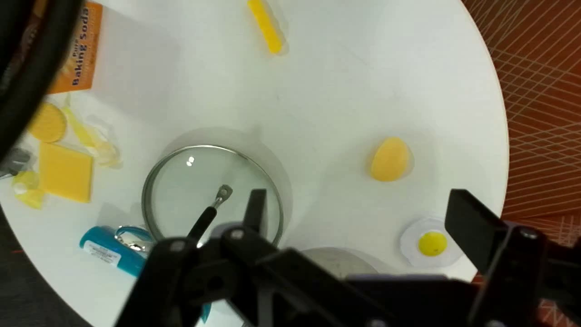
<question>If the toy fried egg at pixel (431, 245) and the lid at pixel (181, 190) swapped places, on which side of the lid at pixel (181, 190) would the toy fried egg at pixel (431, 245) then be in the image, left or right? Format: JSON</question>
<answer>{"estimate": "left"}</answer>
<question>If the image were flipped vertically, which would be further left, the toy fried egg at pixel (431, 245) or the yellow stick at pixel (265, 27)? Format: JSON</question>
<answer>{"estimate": "the yellow stick"}</answer>
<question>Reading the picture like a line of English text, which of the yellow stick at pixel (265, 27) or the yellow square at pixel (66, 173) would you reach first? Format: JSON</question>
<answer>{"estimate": "the yellow square"}</answer>
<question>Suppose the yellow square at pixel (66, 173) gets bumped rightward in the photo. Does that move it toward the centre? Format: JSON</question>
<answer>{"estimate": "yes"}</answer>
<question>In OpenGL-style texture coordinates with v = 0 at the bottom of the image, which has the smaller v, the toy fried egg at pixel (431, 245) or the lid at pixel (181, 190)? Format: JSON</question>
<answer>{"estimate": "the toy fried egg"}</answer>
